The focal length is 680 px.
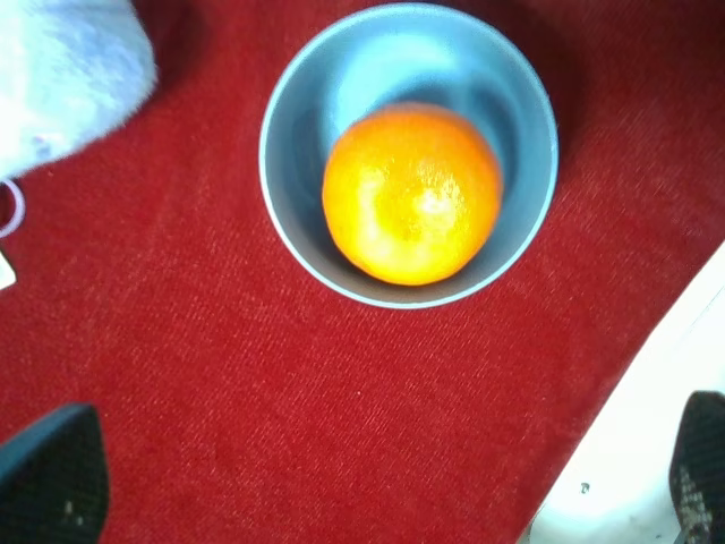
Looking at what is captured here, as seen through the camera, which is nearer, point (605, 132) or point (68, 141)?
point (68, 141)

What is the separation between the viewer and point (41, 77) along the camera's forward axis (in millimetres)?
246

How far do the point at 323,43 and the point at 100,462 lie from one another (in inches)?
7.04

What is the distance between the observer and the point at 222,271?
1.095ft

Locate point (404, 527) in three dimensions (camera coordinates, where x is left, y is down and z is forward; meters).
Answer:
(-0.020, 0.136, 0.375)

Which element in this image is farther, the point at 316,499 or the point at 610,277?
the point at 316,499

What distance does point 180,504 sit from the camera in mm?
372

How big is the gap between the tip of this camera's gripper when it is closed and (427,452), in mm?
248

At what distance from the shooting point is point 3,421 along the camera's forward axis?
14.11 inches

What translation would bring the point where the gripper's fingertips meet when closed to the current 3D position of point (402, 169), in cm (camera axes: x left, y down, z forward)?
(-0.9, -7.0, 13.3)

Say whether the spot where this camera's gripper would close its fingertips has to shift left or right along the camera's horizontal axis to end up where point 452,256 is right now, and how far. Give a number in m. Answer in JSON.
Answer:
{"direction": "right", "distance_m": 0.029}

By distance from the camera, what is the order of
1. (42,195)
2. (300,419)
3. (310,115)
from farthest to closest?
(300,419) > (42,195) > (310,115)

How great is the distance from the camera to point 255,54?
0.991ft

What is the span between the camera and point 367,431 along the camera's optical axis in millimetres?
359

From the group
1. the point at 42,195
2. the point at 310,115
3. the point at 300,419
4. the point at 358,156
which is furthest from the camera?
the point at 300,419

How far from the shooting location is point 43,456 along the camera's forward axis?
3.95 inches

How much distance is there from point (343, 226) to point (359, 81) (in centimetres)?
7.1

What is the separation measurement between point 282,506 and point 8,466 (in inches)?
11.51

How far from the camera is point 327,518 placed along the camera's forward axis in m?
0.374

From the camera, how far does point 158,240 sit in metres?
0.329

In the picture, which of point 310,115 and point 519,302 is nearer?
point 310,115

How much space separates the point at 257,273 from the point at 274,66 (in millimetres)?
97

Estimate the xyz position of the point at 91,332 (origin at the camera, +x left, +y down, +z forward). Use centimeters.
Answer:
(13.8, 2.8, 34.4)

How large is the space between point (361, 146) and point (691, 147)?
0.157 meters

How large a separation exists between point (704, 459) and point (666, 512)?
30.5 cm

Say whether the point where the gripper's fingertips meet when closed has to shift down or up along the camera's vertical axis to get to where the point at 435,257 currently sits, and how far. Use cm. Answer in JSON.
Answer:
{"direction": "up", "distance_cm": 3.7}

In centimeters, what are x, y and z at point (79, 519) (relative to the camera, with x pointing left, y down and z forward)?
(4.6, 3.9, 11.1)
